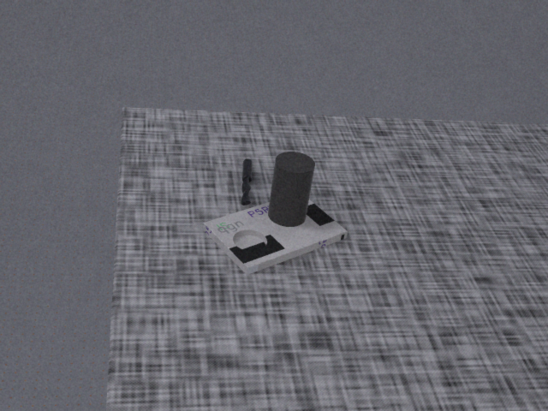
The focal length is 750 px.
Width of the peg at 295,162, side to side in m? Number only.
0.039
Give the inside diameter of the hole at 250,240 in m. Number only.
0.033
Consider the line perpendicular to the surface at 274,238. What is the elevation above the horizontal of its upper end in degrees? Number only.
90
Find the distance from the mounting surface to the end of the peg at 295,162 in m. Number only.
0.064
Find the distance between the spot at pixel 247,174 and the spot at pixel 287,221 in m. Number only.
0.098
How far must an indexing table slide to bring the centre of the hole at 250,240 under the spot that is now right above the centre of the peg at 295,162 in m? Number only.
0.060
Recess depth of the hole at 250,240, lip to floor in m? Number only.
0.007
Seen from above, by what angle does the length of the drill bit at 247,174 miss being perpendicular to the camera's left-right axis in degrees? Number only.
5
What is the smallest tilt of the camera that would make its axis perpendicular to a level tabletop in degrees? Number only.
55
